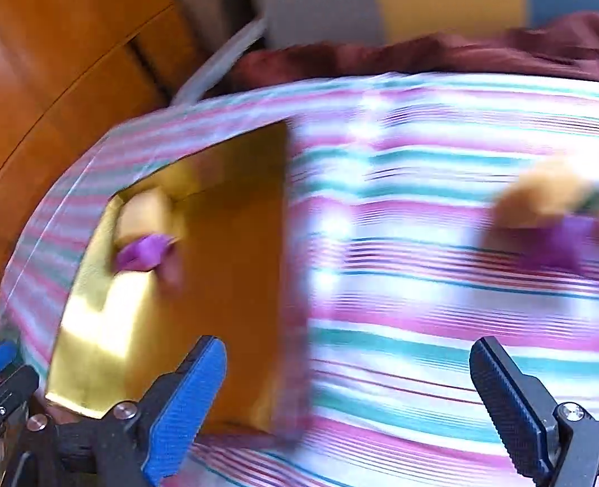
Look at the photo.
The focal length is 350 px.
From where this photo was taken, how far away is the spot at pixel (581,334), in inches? roughly 6.3 inches
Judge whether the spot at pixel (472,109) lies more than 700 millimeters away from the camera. no
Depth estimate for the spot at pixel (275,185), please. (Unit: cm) roughly 35.1 centimeters
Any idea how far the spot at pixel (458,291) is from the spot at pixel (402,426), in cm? roughly 9.7 centimeters
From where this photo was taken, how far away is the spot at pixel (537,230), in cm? roughly 19.1 centimeters
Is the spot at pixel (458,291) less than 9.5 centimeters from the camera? no
